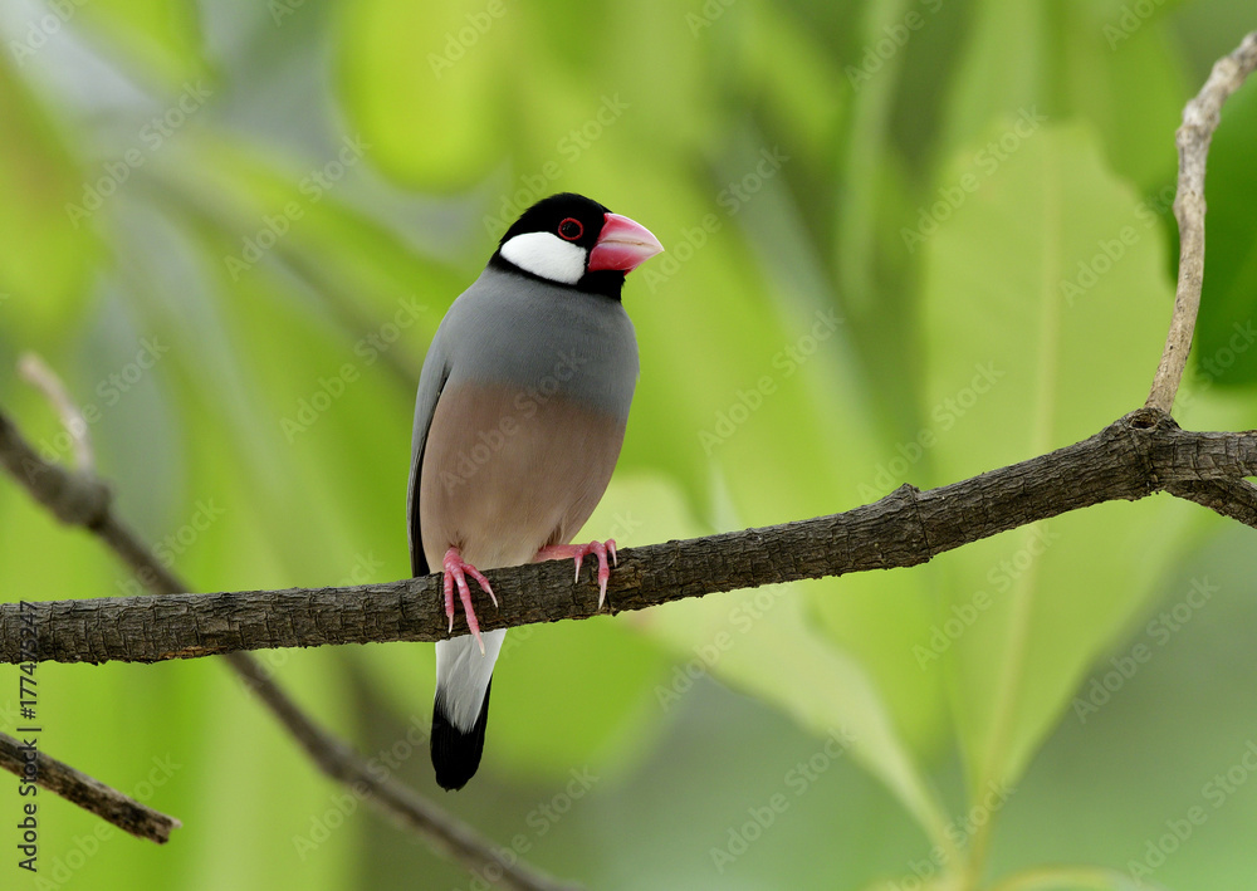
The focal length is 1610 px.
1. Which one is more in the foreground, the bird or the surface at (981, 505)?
surface at (981, 505)
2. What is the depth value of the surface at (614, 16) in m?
0.352
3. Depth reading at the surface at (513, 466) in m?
0.365
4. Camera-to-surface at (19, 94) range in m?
0.340
